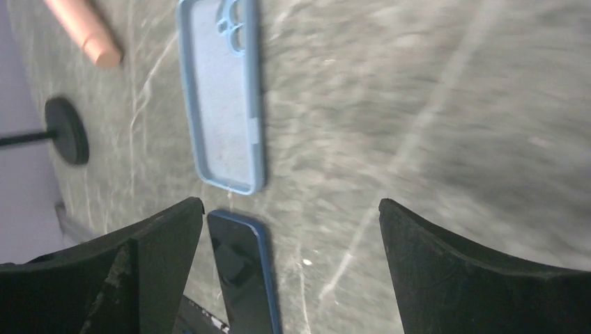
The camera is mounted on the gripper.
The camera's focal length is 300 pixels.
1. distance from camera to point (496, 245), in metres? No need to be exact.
Around 0.16 metres.
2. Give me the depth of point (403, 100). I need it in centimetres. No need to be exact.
Around 16 centimetres.
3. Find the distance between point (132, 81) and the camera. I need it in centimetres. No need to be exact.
Around 32 centimetres.
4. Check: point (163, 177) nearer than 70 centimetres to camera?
Yep.
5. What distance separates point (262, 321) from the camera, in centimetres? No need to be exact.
Around 29 centimetres.
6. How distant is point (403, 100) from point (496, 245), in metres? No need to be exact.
Around 0.09 metres.
